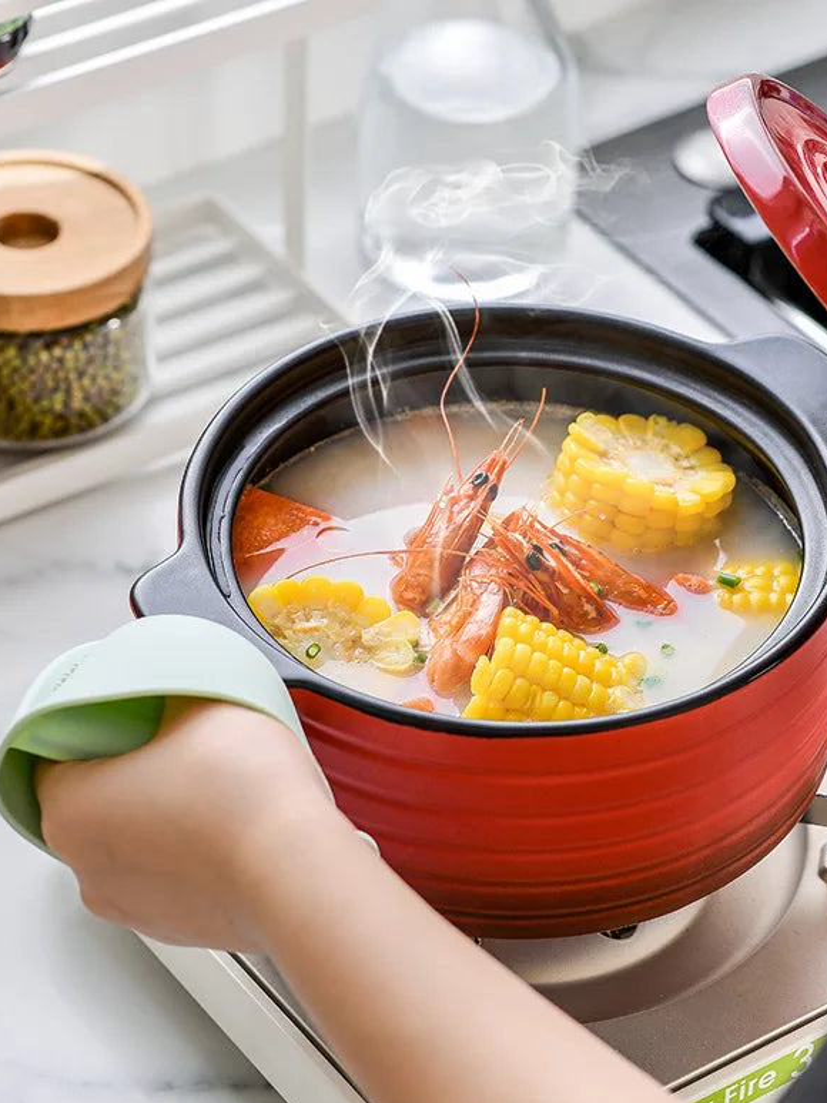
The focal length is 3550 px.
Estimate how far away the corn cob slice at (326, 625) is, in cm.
124.5
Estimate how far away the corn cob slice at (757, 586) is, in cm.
126.9
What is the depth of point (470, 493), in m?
1.281
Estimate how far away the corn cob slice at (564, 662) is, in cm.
120.1
